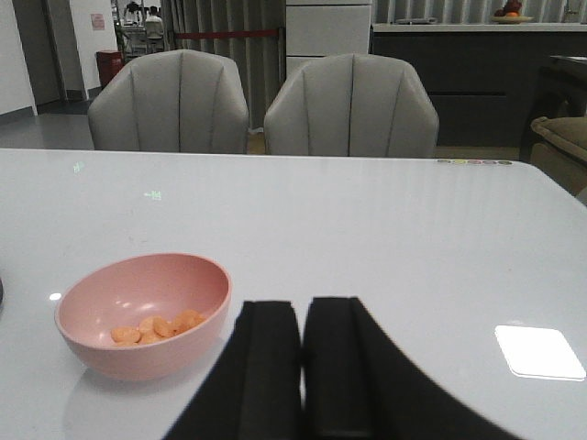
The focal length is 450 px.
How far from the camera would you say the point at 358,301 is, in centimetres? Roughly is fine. About 11 centimetres
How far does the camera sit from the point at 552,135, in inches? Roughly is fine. About 59 inches
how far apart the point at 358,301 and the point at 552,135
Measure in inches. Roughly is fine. About 64 inches
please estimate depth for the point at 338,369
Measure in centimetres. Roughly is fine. About 9 centimetres
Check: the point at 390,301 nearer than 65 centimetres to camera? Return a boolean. True
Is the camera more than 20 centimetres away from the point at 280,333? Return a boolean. False
